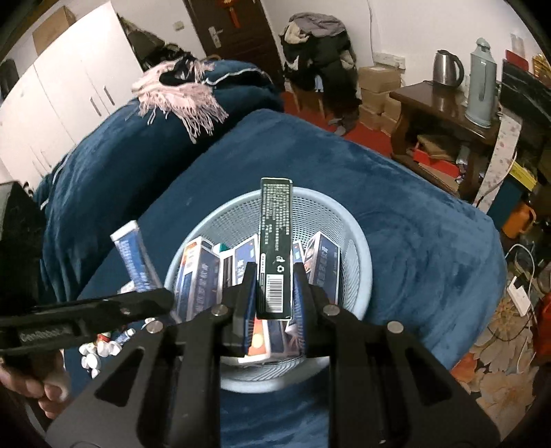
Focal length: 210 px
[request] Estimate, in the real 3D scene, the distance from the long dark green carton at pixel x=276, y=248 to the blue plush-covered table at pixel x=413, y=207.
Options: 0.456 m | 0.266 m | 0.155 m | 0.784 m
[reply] 0.266 m
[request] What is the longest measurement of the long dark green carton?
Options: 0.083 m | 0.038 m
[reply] 0.083 m
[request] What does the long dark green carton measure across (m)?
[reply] 0.018 m
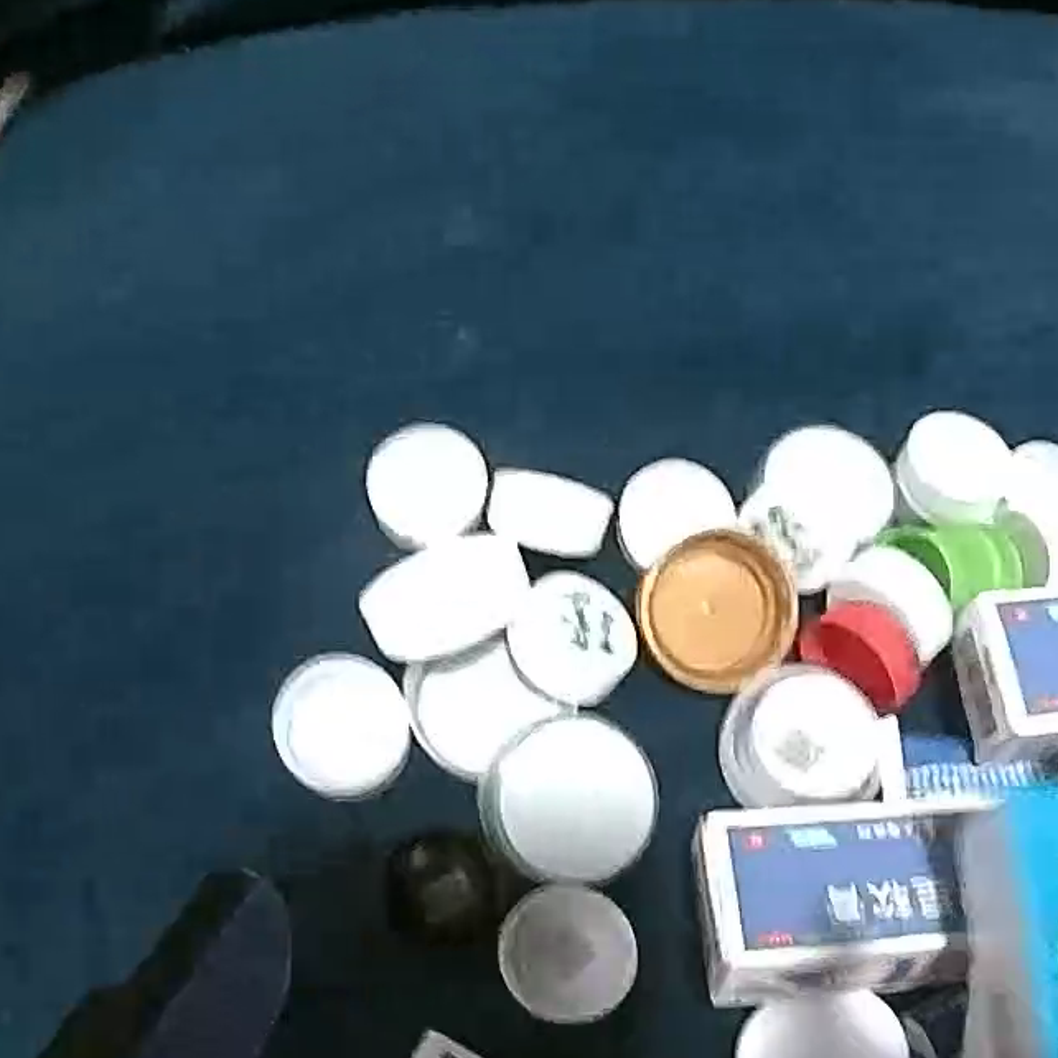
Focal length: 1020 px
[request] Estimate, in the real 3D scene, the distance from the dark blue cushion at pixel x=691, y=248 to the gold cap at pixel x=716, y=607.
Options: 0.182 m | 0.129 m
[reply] 0.129 m
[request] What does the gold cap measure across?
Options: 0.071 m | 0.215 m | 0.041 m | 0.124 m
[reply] 0.041 m
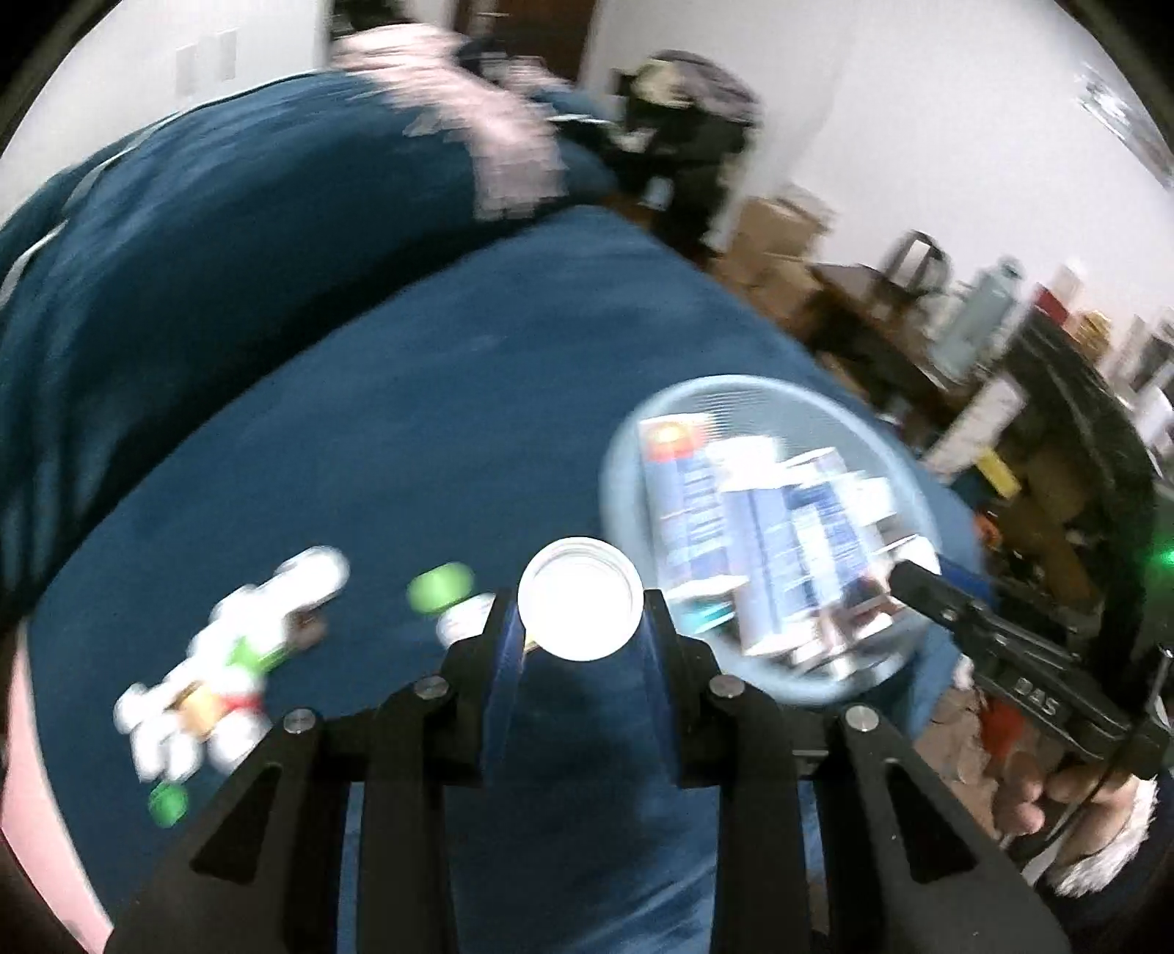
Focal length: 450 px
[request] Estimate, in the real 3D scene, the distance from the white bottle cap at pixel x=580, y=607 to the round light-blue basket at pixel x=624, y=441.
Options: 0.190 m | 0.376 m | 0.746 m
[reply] 0.190 m
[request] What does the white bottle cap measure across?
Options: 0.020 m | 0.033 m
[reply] 0.033 m
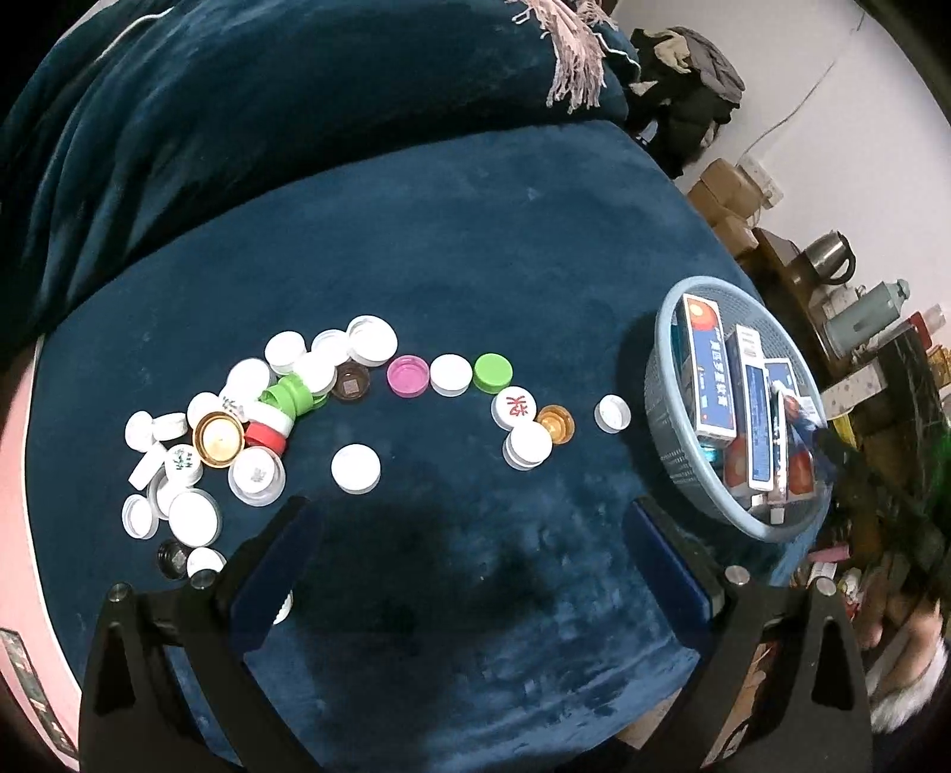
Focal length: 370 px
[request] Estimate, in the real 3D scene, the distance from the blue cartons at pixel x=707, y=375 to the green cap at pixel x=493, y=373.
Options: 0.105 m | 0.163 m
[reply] 0.163 m
